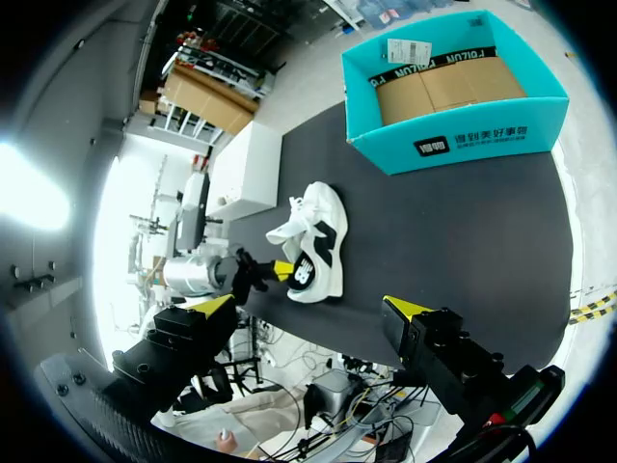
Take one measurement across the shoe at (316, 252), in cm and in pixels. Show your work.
Real size ≈ 24.9 cm
Edges: (296, 198), (333, 297)
Size in the image = √((333 − 296)² + (297 − 198)²) = 106 px
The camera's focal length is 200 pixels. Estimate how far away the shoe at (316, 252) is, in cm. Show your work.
Distance = focal length × real size / size in the image = 200 × 24.9 / 106 = 47.0 cm
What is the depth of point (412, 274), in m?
0.35
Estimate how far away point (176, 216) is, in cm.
231.2
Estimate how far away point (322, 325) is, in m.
0.48
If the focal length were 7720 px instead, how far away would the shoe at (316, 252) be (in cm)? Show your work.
Distance = focal length × real size / size in the image = 7720 × 24.9 / 106 = 1813.5 cm
